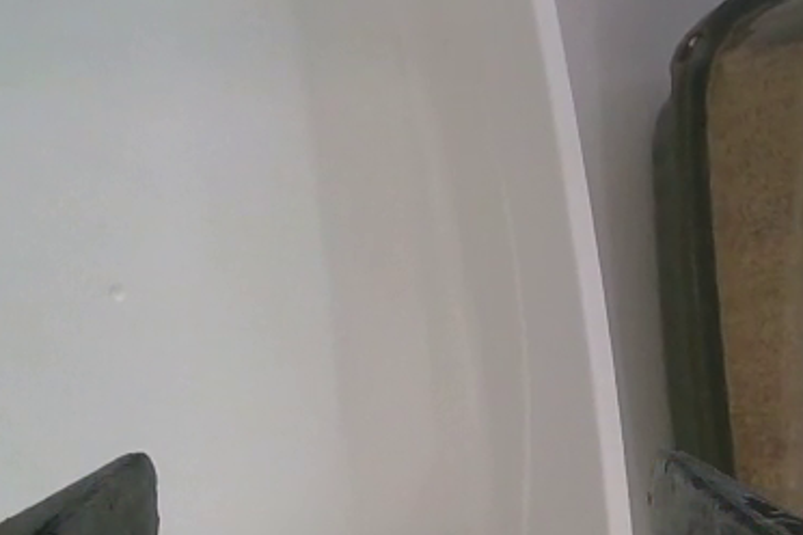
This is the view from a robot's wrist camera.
### Suppose the image is mirrored across its vertical midline. Is the white tub at (171, 156) then right or left of centre? Format: JSON
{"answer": "right"}

### Is the white tub at (171, 156) neither right of the centre nor in the exact middle of the photo? Format: JSON
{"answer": "yes"}

